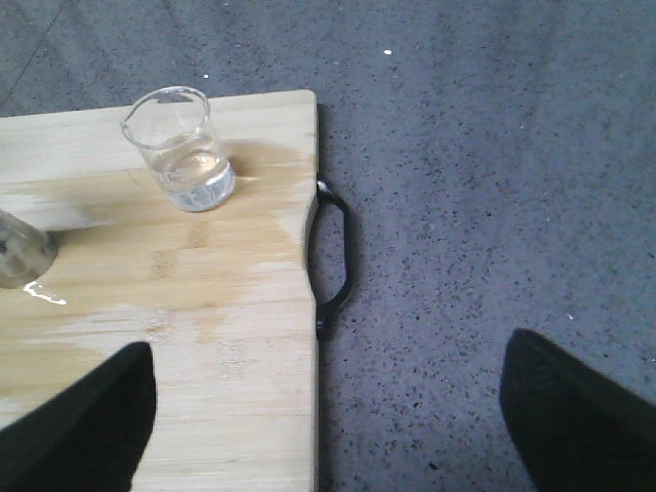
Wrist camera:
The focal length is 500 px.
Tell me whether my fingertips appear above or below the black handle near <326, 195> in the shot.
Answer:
The fingertips appear below the black handle near <326, 195> in the shot.
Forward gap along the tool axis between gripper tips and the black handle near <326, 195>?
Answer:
20.9 centimetres.
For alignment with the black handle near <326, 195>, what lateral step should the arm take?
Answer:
0.1 centimetres to the left, more or less.
